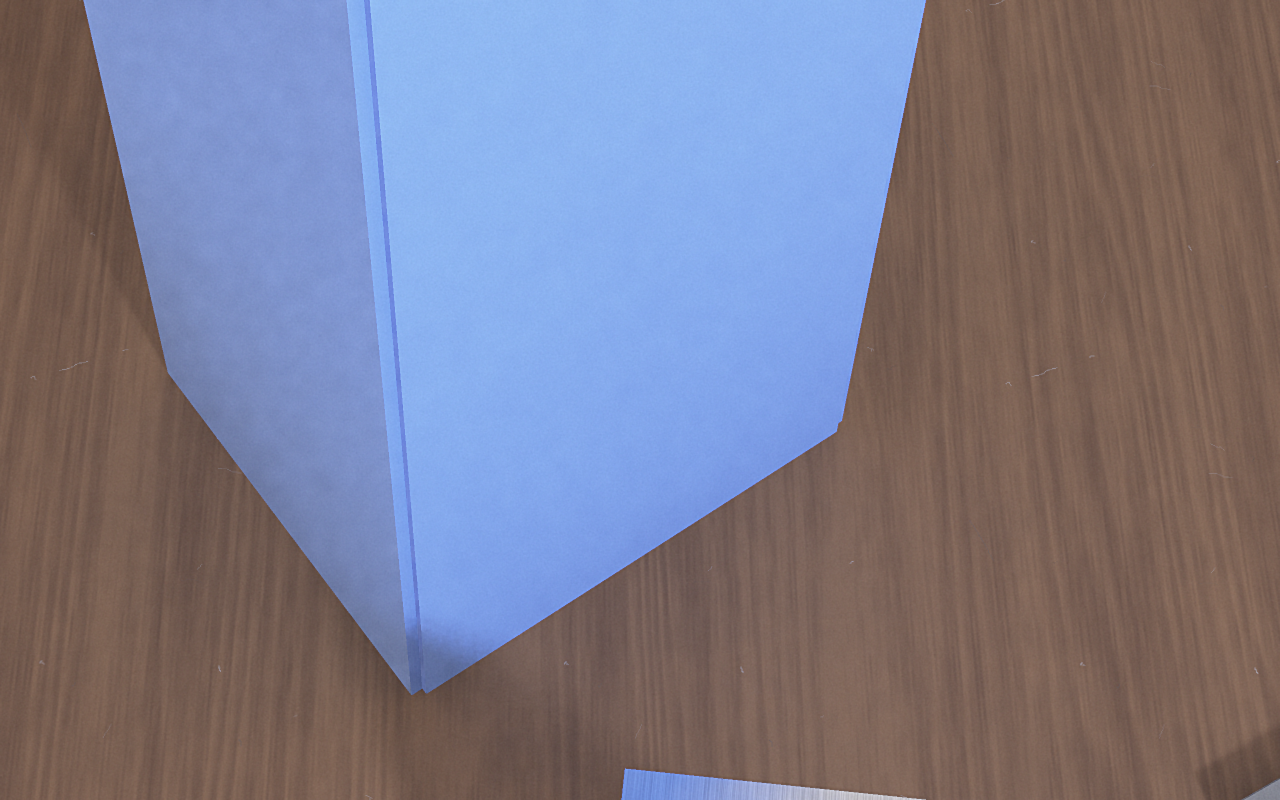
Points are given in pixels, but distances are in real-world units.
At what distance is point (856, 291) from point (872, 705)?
0.200 metres

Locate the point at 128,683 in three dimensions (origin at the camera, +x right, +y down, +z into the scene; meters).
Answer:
(-0.243, 0.135, 1.216)

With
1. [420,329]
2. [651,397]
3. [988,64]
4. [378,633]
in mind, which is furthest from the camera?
[988,64]

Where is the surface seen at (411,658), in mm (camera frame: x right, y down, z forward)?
(-106, 120, 1186)

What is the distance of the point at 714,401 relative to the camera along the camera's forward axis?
117.9cm

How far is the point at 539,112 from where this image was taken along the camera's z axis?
0.900m

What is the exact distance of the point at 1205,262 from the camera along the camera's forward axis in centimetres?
136.8

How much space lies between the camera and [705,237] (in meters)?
1.052

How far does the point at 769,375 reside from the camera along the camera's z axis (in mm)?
1197

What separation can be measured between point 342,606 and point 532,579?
4.13 inches

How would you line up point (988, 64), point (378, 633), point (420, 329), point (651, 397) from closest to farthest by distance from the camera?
point (420, 329) < point (651, 397) < point (378, 633) < point (988, 64)

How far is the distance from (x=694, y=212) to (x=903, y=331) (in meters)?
0.331

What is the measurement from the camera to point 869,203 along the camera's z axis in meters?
1.128

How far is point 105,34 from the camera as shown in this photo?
1.060 metres

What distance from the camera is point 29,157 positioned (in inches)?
54.17

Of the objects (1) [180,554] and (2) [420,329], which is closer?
(2) [420,329]

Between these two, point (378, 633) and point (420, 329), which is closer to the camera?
point (420, 329)

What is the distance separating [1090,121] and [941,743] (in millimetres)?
390

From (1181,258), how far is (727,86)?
1.559 feet

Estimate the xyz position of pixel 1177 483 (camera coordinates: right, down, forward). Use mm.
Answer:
(273, 42, 1295)

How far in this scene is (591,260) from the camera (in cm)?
100.5

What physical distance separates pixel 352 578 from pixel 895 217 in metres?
0.374

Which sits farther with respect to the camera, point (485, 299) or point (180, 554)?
point (180, 554)
